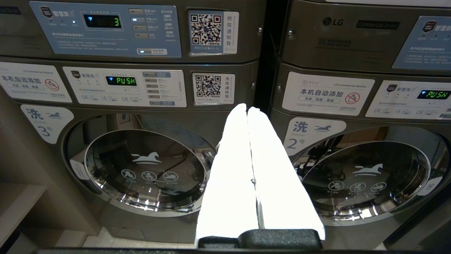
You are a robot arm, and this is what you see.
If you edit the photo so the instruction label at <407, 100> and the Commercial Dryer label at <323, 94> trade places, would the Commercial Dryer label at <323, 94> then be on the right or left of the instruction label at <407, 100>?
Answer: right
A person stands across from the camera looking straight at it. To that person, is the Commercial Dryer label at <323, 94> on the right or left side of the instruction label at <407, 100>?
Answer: right
